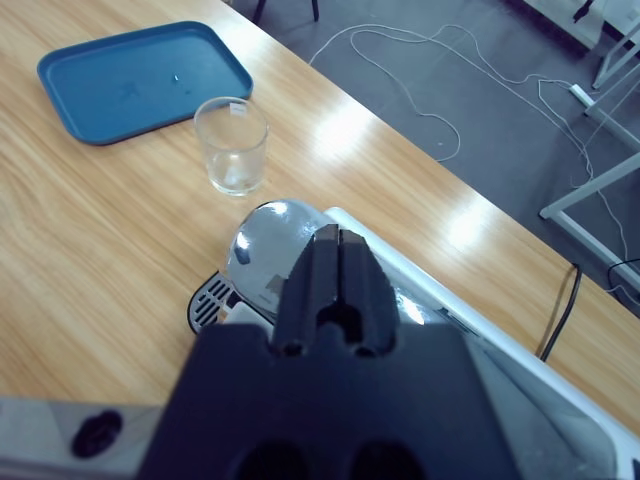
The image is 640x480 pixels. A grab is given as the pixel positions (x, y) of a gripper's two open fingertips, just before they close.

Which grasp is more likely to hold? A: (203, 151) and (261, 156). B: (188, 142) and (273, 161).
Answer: B

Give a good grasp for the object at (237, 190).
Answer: [[188, 141], [275, 145]]

